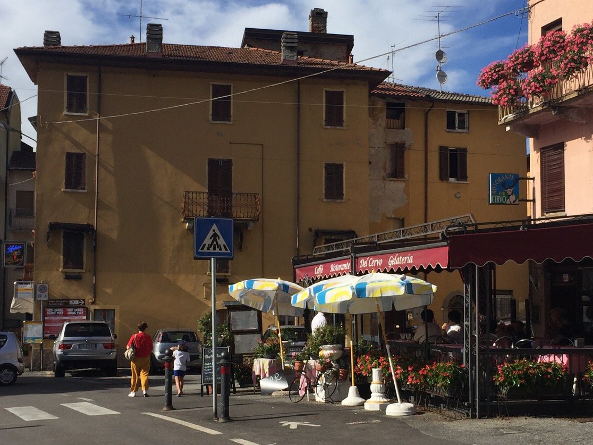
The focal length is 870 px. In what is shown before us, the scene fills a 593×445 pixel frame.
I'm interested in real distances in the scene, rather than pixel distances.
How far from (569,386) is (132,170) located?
25464 mm

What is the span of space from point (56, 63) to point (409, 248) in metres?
24.3

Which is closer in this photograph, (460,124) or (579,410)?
(579,410)

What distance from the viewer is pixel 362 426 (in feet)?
43.7

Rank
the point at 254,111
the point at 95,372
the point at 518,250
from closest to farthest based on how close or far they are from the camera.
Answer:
1. the point at 518,250
2. the point at 95,372
3. the point at 254,111

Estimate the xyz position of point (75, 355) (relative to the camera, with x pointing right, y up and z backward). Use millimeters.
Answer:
(-7424, -4490, -29289)

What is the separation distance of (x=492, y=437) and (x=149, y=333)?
2538cm

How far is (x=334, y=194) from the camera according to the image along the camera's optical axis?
37.9 m

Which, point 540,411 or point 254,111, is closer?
point 540,411

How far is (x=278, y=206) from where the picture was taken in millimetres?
37271

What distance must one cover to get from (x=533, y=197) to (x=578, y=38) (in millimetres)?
5256

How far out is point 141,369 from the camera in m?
20.9

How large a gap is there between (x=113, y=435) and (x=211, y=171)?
80.2ft

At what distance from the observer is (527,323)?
21804 mm

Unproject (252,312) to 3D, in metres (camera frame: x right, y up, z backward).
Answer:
(-1.29, -2.67, -25.67)

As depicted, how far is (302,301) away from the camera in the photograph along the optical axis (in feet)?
56.7

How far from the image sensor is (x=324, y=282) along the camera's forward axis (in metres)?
16.9

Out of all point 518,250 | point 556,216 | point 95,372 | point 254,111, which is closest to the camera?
point 518,250

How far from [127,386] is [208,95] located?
1610 cm

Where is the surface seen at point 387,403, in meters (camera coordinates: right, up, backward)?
(1.63, -3.24, -15.44)

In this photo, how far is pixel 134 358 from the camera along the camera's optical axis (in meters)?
20.9

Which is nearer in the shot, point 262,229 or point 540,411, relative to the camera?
point 540,411

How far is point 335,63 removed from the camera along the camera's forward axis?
1550 inches
